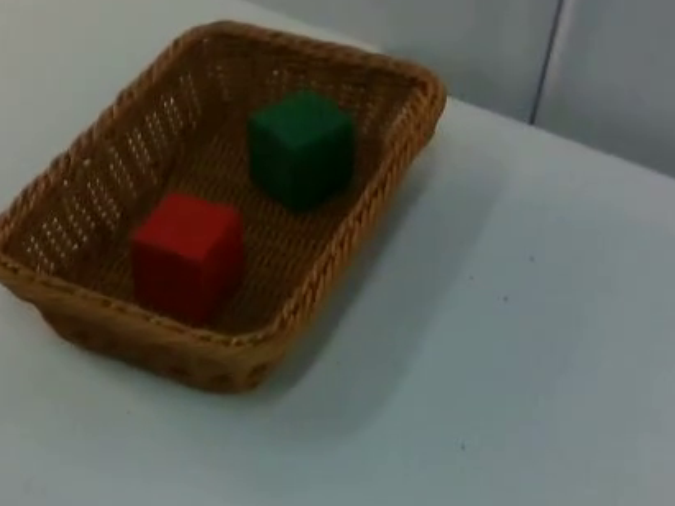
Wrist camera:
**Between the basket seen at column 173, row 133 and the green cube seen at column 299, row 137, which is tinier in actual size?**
the green cube

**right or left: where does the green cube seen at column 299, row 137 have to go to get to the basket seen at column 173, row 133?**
left

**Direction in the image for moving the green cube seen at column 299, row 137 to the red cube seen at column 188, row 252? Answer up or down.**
down

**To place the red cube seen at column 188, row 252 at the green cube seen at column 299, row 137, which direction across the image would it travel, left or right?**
right

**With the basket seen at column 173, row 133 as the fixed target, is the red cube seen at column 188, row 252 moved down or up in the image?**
up

